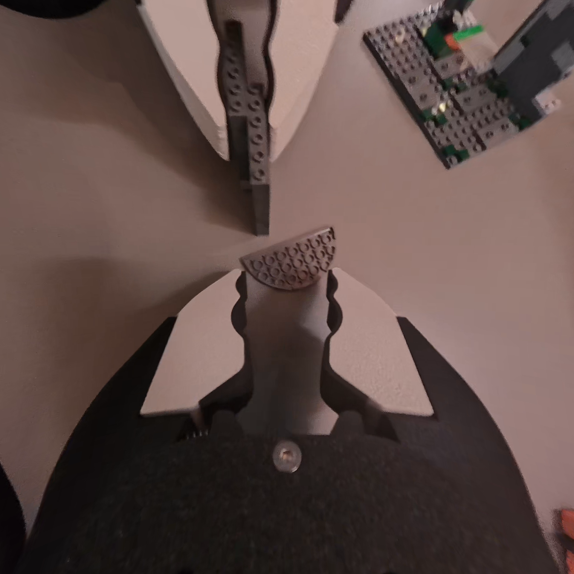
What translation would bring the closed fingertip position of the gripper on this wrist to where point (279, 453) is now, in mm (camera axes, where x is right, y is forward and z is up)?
(-2, -93, -44)

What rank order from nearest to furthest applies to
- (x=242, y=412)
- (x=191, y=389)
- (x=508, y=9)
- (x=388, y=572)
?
(x=388, y=572) < (x=191, y=389) < (x=242, y=412) < (x=508, y=9)

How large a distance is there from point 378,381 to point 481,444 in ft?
0.081

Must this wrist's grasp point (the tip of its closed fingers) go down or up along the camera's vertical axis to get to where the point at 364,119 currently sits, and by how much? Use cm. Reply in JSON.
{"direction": "up", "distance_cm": 11.8}

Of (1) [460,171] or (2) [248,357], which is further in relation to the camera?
(1) [460,171]

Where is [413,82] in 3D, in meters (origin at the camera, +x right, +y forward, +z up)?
(0.096, 0.183, 0.155)

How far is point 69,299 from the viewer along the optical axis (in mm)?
141

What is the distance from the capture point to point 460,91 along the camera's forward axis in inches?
7.37

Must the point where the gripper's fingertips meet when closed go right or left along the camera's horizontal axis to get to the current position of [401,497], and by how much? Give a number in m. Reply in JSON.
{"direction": "right", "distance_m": 0.021}

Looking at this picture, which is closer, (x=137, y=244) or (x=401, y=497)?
(x=401, y=497)

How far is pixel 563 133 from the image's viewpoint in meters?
0.201

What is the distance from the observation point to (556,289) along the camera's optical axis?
0.585 ft

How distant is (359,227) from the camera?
0.169 metres

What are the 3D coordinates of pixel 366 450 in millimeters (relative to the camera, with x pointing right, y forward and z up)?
(17, 50, -34)

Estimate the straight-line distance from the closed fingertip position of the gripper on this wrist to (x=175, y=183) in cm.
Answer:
9.6

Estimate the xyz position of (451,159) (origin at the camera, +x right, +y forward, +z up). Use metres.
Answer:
(0.122, 0.179, 0.095)

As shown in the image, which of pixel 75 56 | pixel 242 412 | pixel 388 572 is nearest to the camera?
pixel 388 572

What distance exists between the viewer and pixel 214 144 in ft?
0.385

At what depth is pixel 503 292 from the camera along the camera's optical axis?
0.173 meters

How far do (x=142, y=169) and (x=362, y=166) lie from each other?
0.152m

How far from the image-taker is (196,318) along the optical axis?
0.091 meters

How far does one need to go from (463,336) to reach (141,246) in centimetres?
22.0

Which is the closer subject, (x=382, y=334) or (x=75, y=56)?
(x=382, y=334)

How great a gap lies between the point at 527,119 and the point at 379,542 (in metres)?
0.288

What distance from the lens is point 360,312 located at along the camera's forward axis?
0.095 m

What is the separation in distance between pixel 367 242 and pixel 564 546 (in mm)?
224
